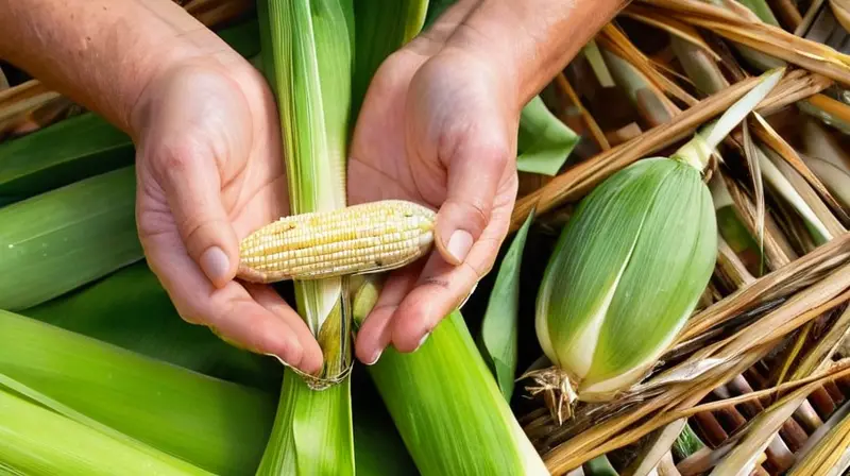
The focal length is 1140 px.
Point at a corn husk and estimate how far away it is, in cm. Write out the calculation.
Position in the image: (631, 268)
Edge pixels: (551, 408), (781, 70)
Span in the image = √((781 - 551)² + (408 - 70)²) = 409 px
Actual span ≈ 24.0 cm
Distance from the camera = focal length · actual span / span in the image = 1140 · 24.0 / 409 = 66.9 cm
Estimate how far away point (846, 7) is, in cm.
78.7
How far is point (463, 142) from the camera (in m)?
0.612
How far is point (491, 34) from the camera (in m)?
0.692
